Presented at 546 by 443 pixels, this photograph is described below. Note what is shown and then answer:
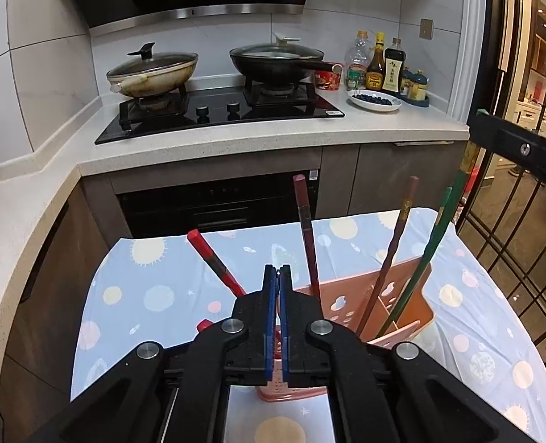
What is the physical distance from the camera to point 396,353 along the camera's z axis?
66mm

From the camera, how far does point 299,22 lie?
0.946 metres

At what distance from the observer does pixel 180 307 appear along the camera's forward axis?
35.7 centimetres

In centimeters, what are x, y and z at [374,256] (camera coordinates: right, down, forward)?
(16.9, 6.0, 43.7)

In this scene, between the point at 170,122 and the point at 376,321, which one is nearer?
the point at 376,321

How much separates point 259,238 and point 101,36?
1.099 m

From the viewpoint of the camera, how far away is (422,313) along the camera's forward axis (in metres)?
0.251

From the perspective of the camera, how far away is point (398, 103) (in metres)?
0.854

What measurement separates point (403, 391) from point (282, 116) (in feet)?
2.569

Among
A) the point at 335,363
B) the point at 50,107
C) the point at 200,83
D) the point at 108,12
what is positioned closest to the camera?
the point at 335,363

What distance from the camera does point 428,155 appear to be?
0.823 m

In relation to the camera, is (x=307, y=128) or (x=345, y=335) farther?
(x=307, y=128)

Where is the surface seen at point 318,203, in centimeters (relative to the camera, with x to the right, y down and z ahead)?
(14.4, -5.6, 85.7)

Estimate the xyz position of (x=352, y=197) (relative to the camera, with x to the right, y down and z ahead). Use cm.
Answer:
(25.9, -7.8, 87.1)

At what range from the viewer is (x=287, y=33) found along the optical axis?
974 mm

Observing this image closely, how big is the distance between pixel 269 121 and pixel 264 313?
70.9cm

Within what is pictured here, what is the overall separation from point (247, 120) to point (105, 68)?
30.07 inches

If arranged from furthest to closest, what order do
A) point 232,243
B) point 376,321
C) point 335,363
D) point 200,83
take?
point 200,83 → point 232,243 → point 376,321 → point 335,363

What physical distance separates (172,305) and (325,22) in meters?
1.222

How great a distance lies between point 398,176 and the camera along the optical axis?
85.7 centimetres

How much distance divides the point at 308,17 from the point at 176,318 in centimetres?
120.5

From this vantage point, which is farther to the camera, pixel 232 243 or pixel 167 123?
pixel 167 123

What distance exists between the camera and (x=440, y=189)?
3.152 ft
